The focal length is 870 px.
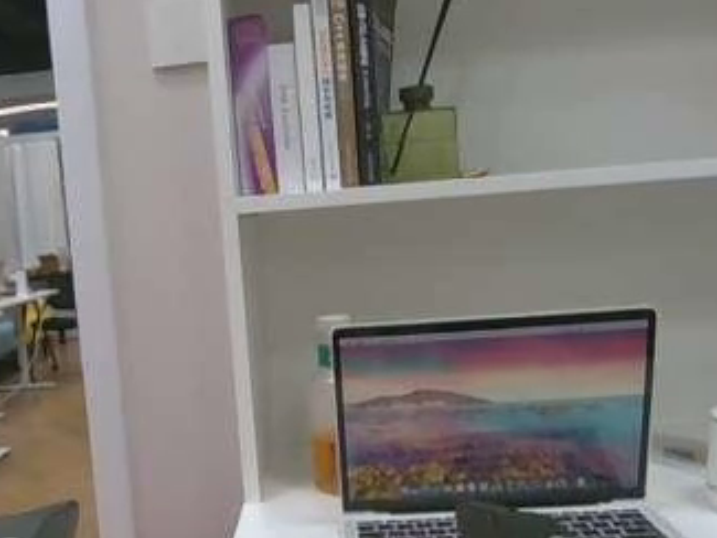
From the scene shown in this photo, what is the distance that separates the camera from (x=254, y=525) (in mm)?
893

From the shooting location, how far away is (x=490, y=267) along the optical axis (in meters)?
1.198

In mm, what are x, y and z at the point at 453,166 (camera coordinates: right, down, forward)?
(108, -120, 1062)

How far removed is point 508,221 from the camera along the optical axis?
3.919ft

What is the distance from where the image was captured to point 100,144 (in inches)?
46.29

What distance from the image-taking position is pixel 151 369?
119.8 cm

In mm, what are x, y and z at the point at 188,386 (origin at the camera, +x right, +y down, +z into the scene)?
(-240, 167, 1200)

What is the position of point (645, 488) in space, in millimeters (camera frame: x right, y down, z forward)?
(280, 218, 895)

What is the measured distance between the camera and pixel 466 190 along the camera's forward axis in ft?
3.113

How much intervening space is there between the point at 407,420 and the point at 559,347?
0.158 metres

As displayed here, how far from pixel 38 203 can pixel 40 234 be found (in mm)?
206

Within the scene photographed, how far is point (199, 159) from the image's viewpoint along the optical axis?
3.870ft

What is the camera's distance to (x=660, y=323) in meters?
1.210

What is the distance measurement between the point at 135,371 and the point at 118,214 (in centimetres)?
22.3

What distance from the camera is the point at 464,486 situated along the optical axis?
88.2cm

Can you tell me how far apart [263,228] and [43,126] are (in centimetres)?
567.0

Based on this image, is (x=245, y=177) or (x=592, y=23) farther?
(x=592, y=23)

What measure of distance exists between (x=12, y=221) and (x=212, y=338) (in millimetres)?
5288

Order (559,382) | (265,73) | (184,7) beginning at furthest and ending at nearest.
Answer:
(184,7), (265,73), (559,382)

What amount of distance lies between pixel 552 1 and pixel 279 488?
0.709m

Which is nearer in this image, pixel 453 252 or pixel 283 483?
pixel 283 483

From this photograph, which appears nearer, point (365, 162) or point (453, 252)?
point (365, 162)

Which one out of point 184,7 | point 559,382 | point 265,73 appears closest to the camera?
point 559,382
